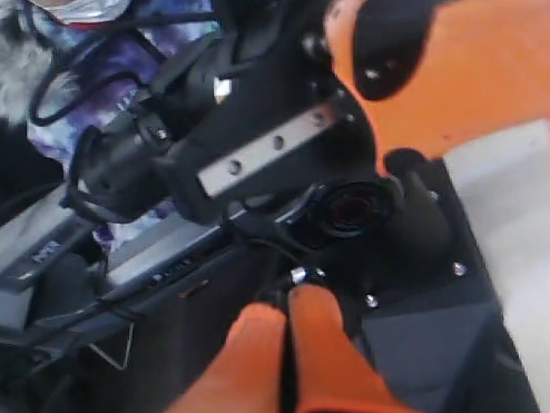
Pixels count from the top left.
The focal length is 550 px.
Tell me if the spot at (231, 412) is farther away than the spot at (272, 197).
no
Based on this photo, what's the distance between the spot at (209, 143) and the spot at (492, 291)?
27.6 cm
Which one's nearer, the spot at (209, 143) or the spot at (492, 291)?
the spot at (209, 143)
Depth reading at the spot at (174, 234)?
40.5 cm
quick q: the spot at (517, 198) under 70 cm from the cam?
yes
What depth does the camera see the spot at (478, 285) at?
40.4 cm
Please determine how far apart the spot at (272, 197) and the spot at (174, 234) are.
9.3 cm
